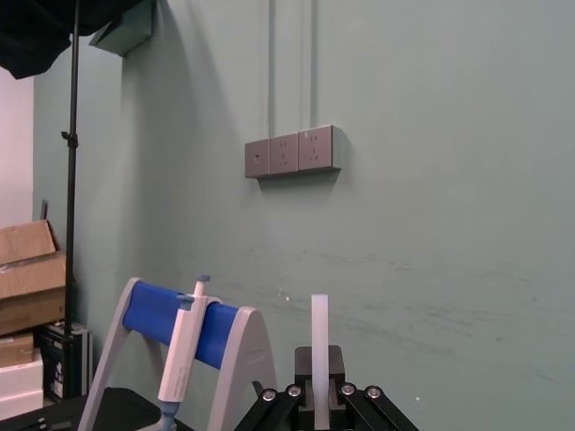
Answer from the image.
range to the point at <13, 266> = 155.1 centimeters
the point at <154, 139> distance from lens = 129.4 centimeters
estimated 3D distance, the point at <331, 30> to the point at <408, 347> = 67.0 centimeters
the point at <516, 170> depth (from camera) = 56.1 centimeters
